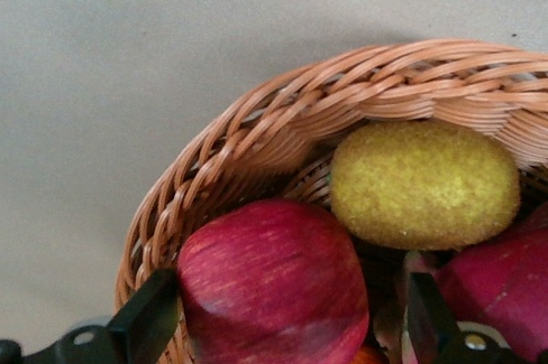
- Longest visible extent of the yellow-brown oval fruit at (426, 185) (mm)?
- 63mm
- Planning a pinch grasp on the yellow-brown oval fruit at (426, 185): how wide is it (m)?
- 0.044m
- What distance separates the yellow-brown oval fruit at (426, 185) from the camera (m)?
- 0.139m
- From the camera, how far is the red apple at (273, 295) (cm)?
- 13.5cm
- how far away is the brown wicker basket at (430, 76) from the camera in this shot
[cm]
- 13.6cm
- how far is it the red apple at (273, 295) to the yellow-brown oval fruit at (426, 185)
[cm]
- 5.9cm
